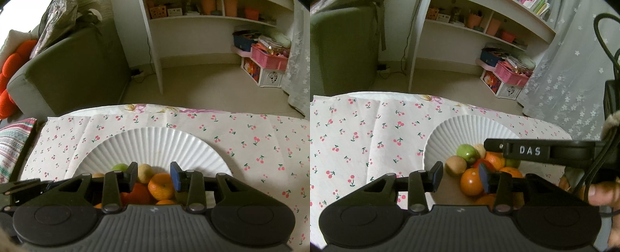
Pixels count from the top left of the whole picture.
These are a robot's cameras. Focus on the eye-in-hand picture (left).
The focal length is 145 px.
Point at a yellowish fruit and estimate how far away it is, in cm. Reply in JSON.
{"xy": [144, 172], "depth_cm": 17.7}
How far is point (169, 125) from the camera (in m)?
0.25
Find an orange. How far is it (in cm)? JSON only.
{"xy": [161, 186], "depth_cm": 15.9}
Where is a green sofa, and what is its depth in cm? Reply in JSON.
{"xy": [67, 67], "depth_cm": 38.8}
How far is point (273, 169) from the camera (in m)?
0.16
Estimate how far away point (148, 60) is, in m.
1.00
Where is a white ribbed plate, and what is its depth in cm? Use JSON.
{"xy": [155, 141], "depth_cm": 20.3}
